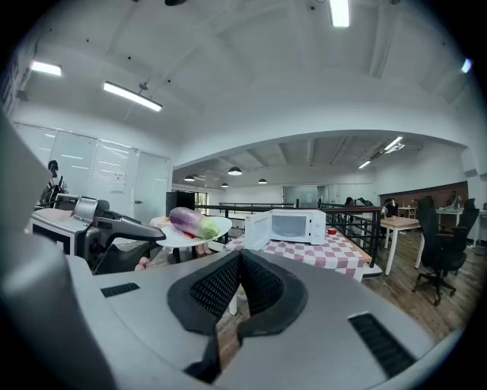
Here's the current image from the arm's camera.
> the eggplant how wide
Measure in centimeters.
4
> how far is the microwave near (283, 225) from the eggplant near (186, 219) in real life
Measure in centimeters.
93
